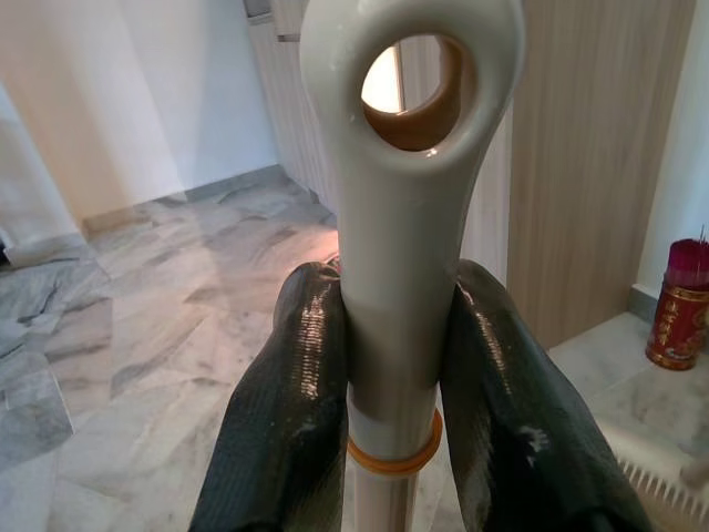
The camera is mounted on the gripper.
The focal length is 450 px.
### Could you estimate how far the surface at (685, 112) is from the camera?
93.5 cm

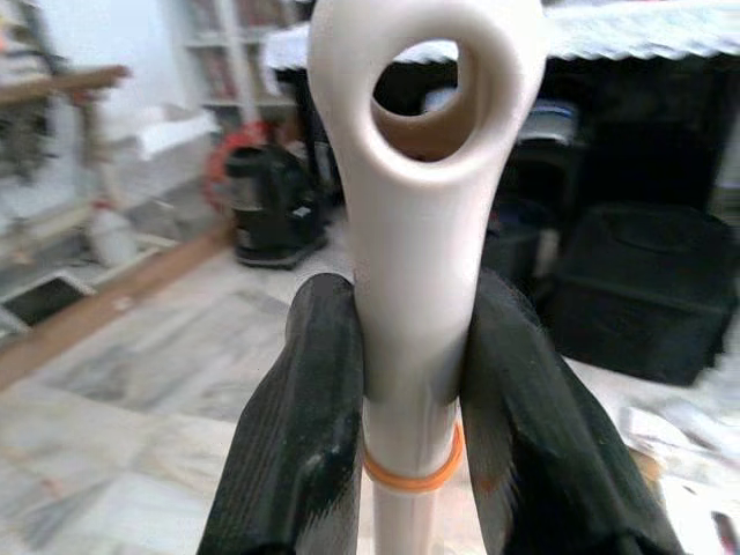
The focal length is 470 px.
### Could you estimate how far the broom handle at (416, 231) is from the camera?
6.6 cm

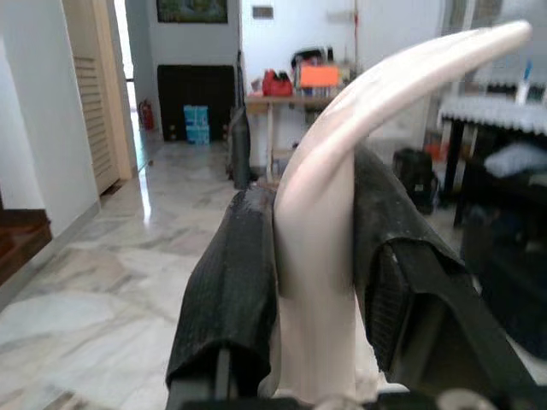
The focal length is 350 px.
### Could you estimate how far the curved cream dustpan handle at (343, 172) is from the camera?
7.1 cm

